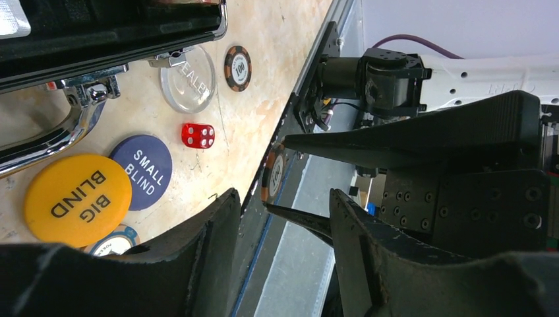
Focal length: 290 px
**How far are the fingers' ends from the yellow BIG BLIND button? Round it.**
0.10 metres

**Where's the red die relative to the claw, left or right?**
left

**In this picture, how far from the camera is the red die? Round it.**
0.20 metres

